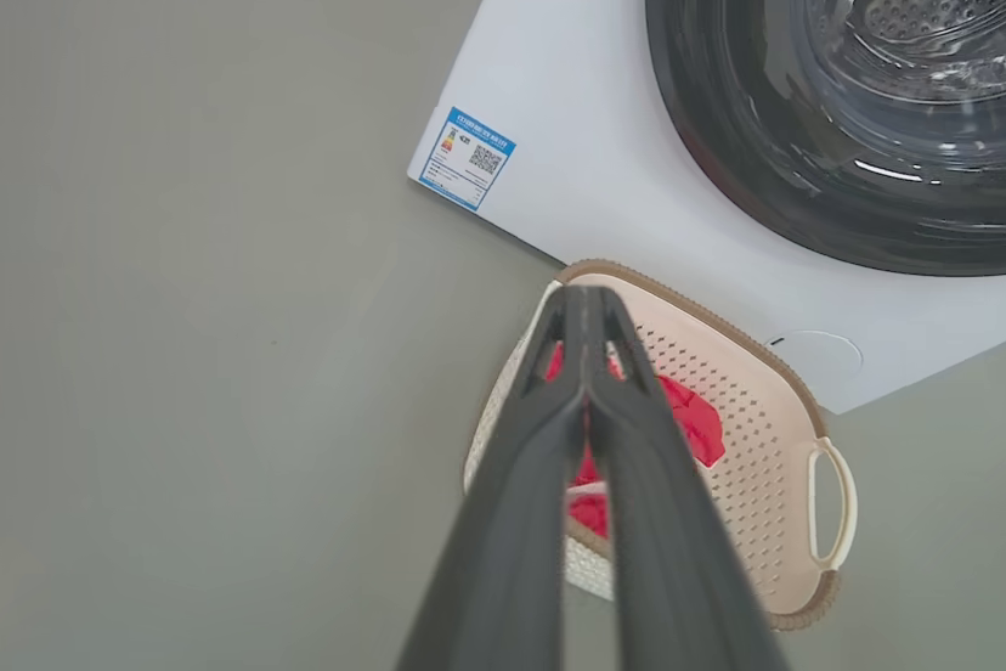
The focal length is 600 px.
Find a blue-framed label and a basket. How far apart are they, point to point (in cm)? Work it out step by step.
Blue-framed label: pixel (468, 156), depth ≈ 64.3 cm
Basket: pixel (759, 480), depth ≈ 59.1 cm
Gap in the image plane ≈ 44.4 cm
Depth gap = 64.3 − 59.1 = 5.2 cm
Total distance = √(gap in the image plane² + depth gap²) = √(44.4² + 5.2²) = 44.7 cm
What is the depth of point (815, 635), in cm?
62.3
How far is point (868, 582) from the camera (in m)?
0.703
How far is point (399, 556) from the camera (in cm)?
48.6
